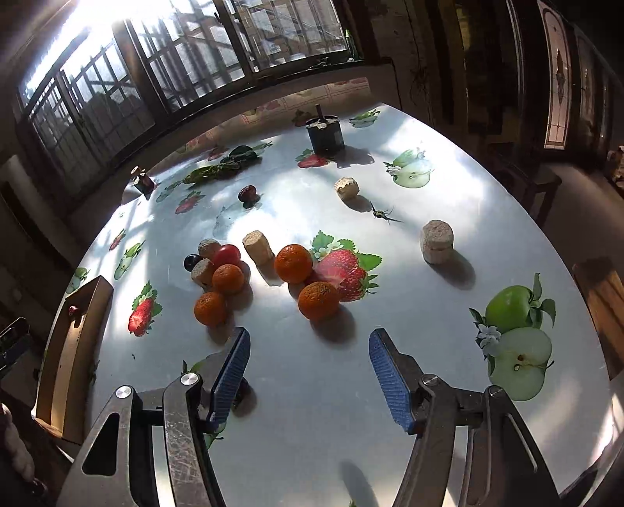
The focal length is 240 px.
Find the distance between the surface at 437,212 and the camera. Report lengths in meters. 0.23 m.
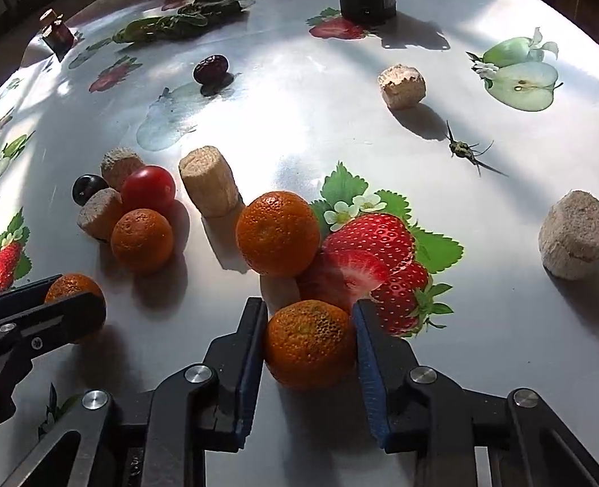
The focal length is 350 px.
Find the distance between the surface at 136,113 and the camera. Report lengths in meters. 0.26 m.
